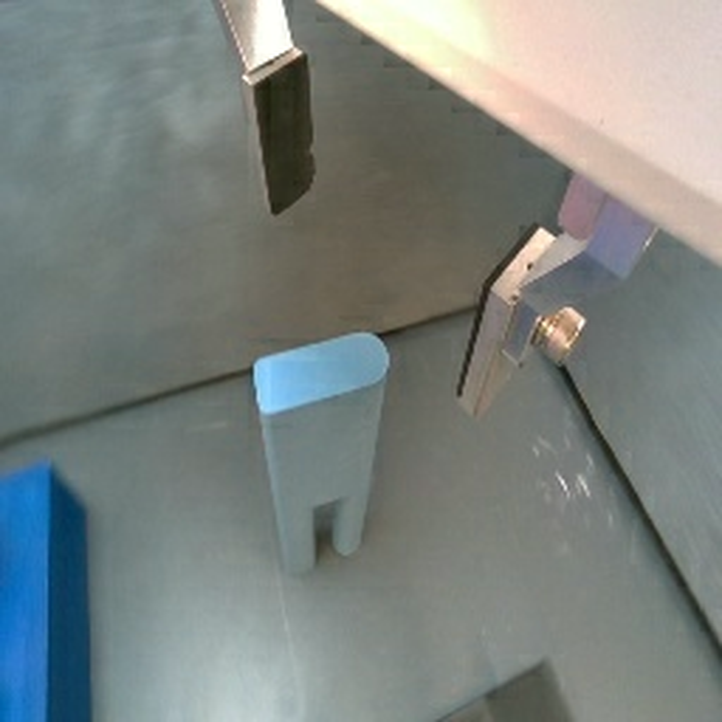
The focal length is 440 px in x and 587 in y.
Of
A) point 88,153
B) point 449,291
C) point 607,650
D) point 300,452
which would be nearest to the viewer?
point 300,452

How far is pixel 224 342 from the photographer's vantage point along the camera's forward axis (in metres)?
0.333

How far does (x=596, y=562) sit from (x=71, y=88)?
1.379ft

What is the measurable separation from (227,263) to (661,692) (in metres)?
0.350

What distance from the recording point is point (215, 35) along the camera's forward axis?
11.83 inches

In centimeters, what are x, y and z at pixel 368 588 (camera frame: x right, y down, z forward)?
(1.0, 10.9, 28.0)

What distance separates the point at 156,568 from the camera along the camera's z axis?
0.278m

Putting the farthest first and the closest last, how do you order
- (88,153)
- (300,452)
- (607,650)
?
(88,153)
(607,650)
(300,452)

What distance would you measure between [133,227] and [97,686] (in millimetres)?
217

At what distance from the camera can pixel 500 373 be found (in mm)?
132

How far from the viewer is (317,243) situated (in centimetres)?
33.9

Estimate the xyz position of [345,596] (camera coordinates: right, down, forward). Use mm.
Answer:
(-5, 112, 277)

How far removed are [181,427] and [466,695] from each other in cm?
23.2

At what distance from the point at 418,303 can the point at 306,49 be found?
16.8 centimetres

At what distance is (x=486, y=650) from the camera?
267 millimetres

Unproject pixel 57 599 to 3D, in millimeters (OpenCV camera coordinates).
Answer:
(-156, 95, 231)

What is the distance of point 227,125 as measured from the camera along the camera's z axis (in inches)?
12.23

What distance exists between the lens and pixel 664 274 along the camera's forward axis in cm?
32.4

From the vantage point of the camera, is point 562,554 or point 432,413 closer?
point 562,554

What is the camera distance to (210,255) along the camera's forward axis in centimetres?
32.1

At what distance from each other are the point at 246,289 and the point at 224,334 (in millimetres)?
31

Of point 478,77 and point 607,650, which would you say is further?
point 607,650
